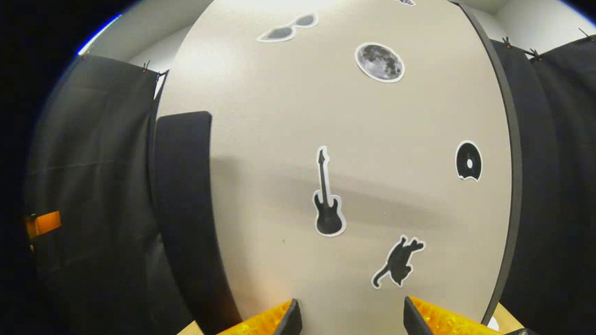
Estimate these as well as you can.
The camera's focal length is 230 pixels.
**Question:** So is point (318, 56) further from the camera than 7 cm, would you say?
**Answer:** Yes

**Question:** Does the pale sticker-covered door at pixel (347, 176) fall at a range of less than 6.5 cm from the camera?
**Answer:** No

**Question:** How far does the camera sit from point (397, 137)?
**Answer:** The depth of point (397, 137) is 15.7 cm.

**Question:** What distance separates point (353, 183) from the camera?
**Answer:** From the viewpoint of this photo, point (353, 183) is 14.8 cm away.

